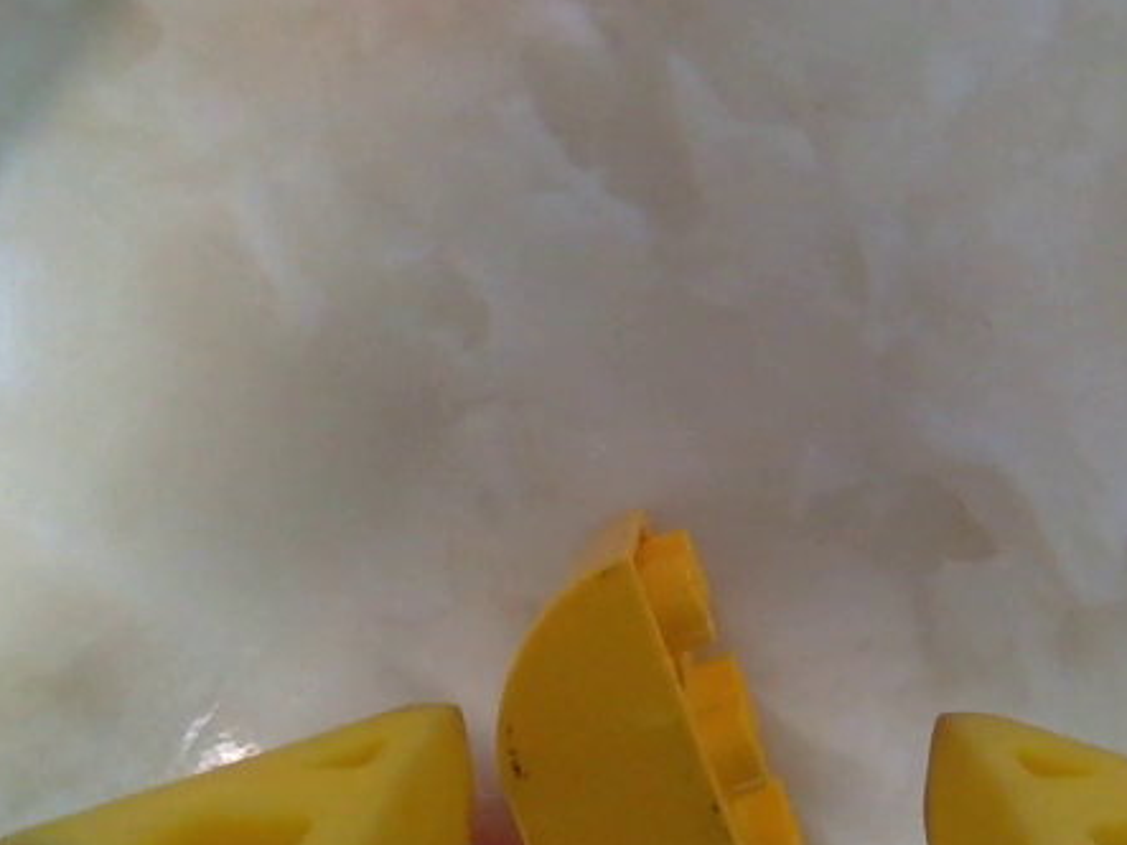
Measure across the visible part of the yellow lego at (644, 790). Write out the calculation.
Actual span ≈ 2.5 cm
Endpoints: (524, 836), (758, 748)
Span in the image = √((758 − 524)² + (836 − 748)²) = 250 px
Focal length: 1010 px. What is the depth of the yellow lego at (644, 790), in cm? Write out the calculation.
Distance from the camera = focal length × actual span / span in the image = 1010 × 2.5 / 250 = 10.1 cm
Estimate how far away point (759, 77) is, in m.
0.12
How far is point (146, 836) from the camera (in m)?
0.07
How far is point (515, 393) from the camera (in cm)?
12.5
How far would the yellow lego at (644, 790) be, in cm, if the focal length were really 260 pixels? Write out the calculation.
Distance from the camera = focal length × actual span / span in the image = 260 × 2.5 / 250 = 2.6 cm
